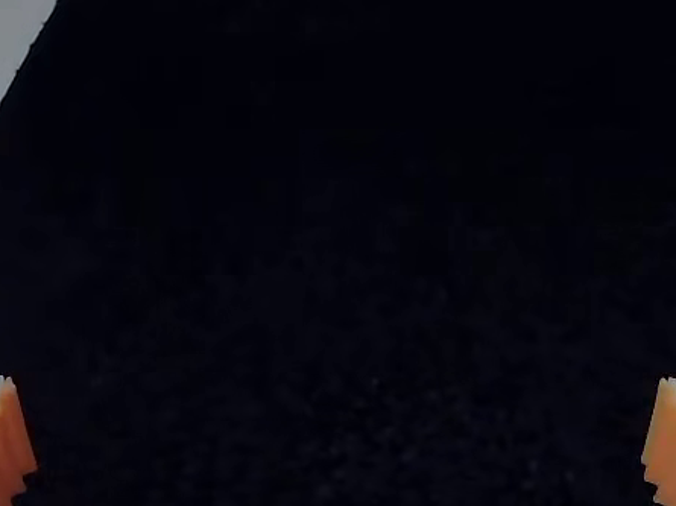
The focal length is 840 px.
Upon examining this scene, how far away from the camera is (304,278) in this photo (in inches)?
9.10

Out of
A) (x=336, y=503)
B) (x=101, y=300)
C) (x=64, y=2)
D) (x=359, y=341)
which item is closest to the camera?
(x=336, y=503)

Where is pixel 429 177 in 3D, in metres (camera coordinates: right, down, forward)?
(0.027, -0.022, 0.243)

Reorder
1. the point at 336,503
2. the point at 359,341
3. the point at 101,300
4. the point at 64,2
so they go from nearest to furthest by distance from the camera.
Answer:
the point at 336,503
the point at 359,341
the point at 101,300
the point at 64,2

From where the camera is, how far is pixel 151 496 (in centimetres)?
20.1

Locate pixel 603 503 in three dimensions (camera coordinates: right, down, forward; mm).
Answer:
(61, 57, 176)

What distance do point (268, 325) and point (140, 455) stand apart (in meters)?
0.049

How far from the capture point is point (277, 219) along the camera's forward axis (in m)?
0.246

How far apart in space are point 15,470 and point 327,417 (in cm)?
10.6

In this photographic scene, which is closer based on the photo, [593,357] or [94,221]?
[593,357]

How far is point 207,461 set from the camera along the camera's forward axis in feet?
0.671

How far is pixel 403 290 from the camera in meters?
0.222

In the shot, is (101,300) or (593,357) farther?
(101,300)

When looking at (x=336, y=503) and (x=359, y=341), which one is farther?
(x=359, y=341)

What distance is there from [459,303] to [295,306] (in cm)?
4.4

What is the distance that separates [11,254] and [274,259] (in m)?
0.095

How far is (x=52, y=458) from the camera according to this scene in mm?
213

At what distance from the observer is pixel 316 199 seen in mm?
247

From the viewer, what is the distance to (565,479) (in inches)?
7.18

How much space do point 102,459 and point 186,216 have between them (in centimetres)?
8.1

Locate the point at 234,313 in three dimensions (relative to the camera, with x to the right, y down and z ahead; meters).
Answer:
(-0.028, 0.017, 0.229)

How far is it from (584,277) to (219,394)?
0.101 m

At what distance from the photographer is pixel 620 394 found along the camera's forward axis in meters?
0.191
